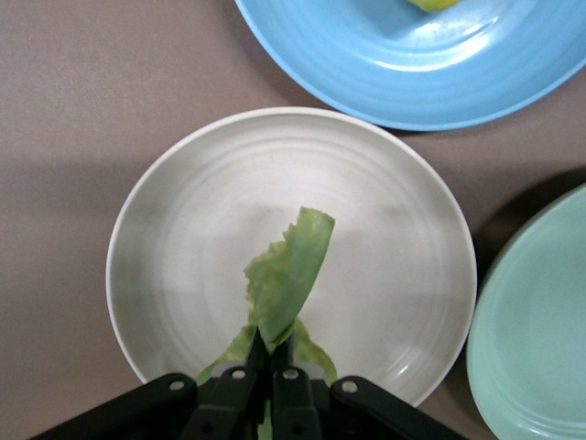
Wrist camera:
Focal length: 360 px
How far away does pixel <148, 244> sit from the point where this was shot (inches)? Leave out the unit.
7.6
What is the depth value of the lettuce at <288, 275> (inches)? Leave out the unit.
5.8
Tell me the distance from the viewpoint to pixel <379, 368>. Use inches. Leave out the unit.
8.6
